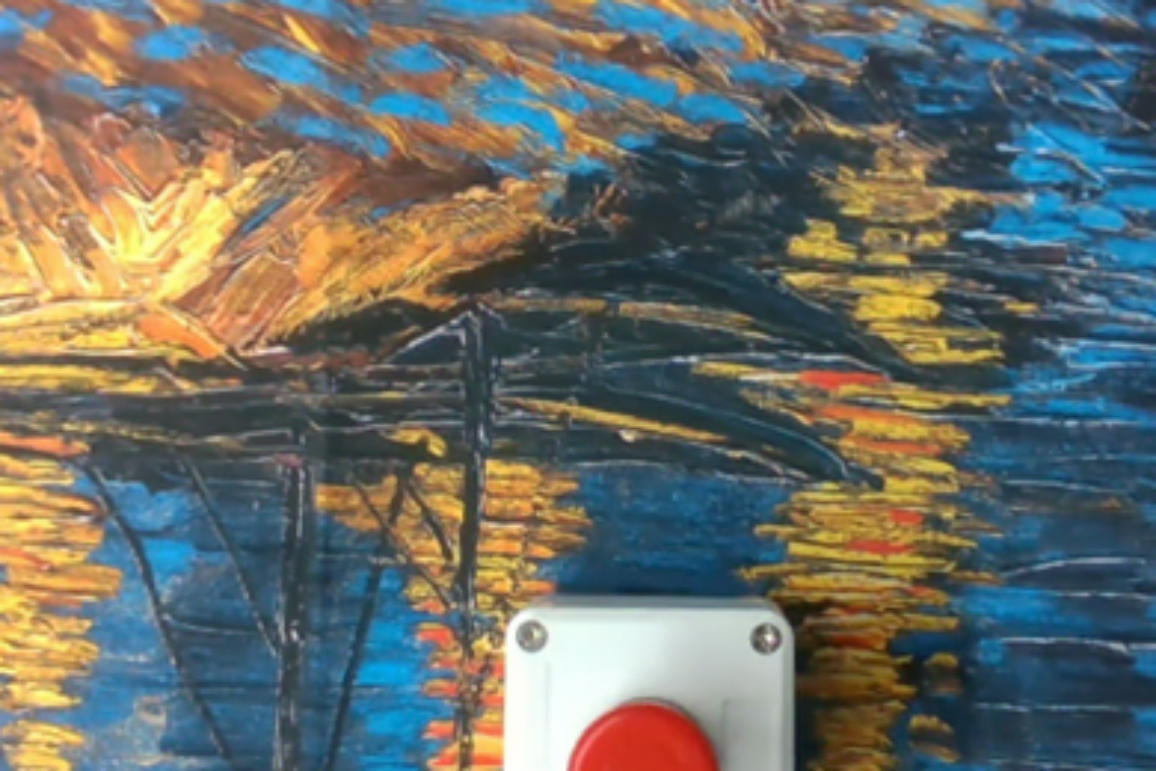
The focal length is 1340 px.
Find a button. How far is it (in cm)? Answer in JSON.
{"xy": [641, 751], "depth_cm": 28.0}
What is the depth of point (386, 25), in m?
0.372
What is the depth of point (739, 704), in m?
0.304
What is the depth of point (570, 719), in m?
0.305
